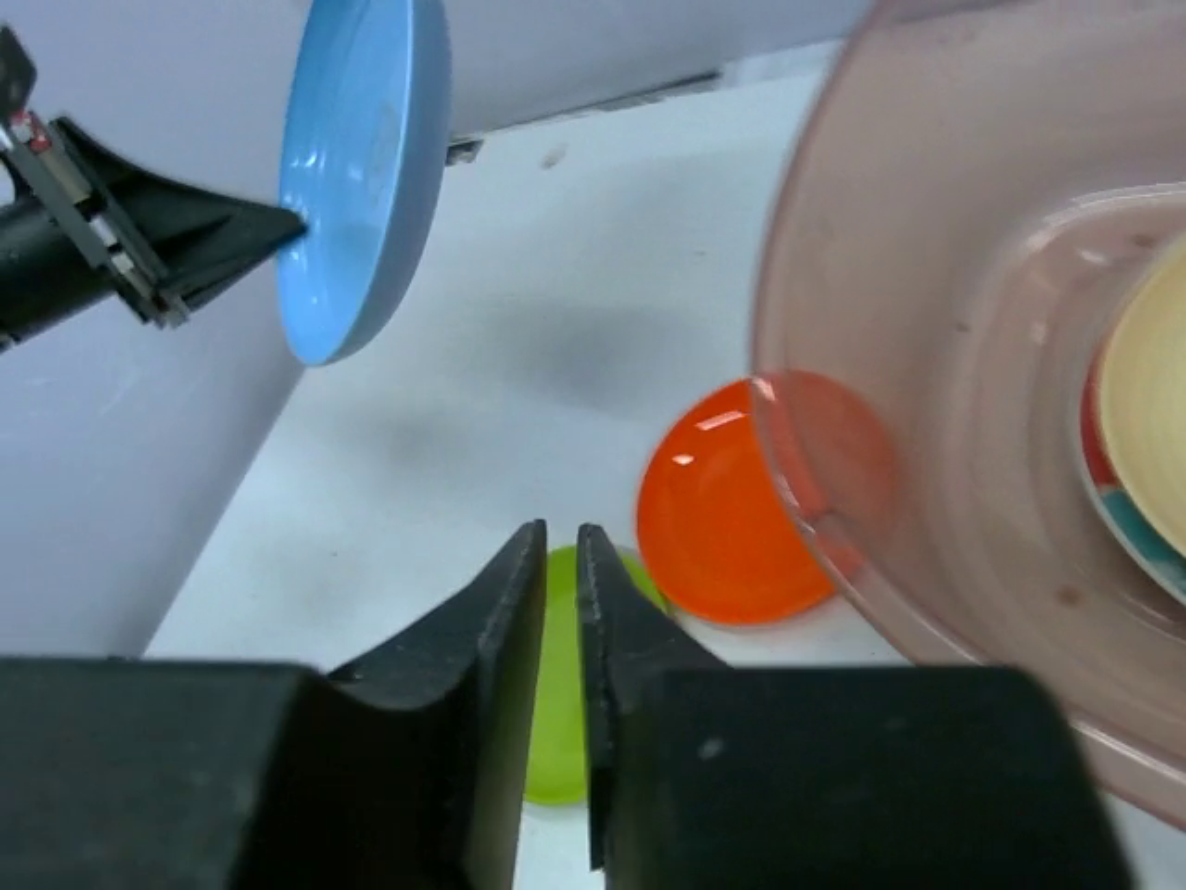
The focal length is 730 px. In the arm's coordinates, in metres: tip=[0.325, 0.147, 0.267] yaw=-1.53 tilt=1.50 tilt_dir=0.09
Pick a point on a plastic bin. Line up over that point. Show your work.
Plastic bin: pixel (927, 279)
Spot straight below the gripper: (892, 754)
Error right in the image ≈ 0.075 m
Error up in the image ≈ 0.246 m
Image right, in the arm's axes = (cos(yaw), sin(yaw)) = (cos(-1.53), sin(-1.53)) = (0.041, -0.999)
Image up, in the arm's axes = (-sin(yaw), cos(yaw)) = (0.999, 0.041)
Move = error right × image right + error up × image up = 0.075 × (0.041, -0.999) + 0.246 × (0.999, 0.041) = (0.249, -0.065) m
Goal = tip + move = (0.325, 0.147) + (0.249, -0.065) = (0.574, 0.082) m
Distance to move = √(0.249² + (-0.065)²) = 0.257 m
Lined up before the move (within 0.02 m)? 0.257 ≥ 0.02, so no
